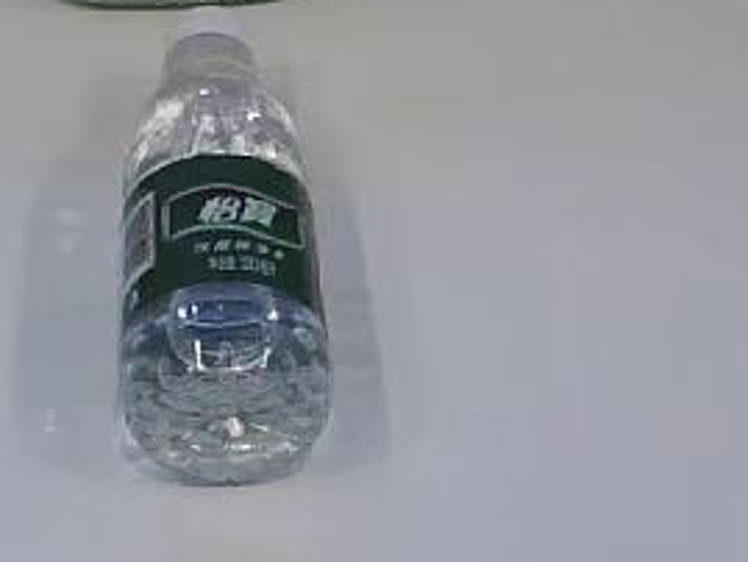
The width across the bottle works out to 5.8 cm.
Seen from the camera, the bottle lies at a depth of 38.1 cm.
